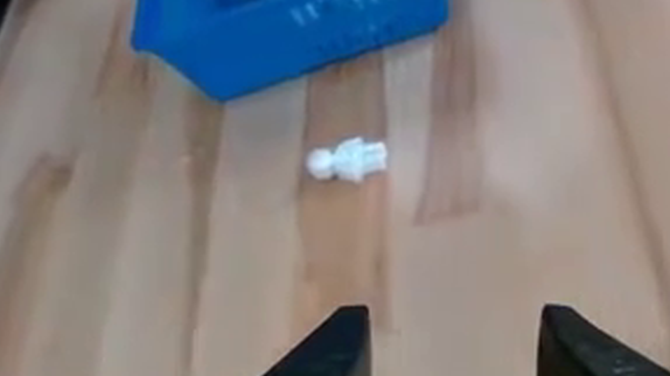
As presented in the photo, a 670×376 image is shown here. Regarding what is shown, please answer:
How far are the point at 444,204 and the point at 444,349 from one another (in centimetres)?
6.4

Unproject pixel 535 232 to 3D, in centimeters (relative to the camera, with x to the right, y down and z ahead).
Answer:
(7.7, 1.7, 28.8)

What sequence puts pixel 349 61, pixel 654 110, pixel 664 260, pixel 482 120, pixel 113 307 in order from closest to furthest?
pixel 664 260
pixel 654 110
pixel 482 120
pixel 113 307
pixel 349 61

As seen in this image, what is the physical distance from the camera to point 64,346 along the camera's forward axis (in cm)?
34.8

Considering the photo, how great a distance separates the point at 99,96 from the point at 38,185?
0.202ft

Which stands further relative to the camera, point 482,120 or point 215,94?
point 215,94

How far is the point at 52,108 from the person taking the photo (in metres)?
0.459

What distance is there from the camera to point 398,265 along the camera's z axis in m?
0.304

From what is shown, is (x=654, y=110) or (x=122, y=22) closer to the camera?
(x=654, y=110)

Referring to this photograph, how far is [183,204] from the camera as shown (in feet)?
1.219

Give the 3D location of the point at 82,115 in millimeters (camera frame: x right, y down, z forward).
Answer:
(-140, -40, 442)

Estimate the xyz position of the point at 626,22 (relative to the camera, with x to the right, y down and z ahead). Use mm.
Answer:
(129, -73, 330)

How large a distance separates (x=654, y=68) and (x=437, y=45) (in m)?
0.103

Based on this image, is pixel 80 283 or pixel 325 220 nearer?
pixel 325 220

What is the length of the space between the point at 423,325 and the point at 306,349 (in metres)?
0.201

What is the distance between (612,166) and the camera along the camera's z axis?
0.955 ft

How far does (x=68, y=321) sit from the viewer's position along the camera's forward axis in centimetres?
35.6

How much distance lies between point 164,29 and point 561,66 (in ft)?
0.627

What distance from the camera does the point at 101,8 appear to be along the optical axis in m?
0.502

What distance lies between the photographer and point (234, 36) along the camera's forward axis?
0.358 m

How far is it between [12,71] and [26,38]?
2.8 cm

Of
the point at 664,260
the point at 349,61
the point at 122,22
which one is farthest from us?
the point at 122,22

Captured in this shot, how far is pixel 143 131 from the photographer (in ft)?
1.357
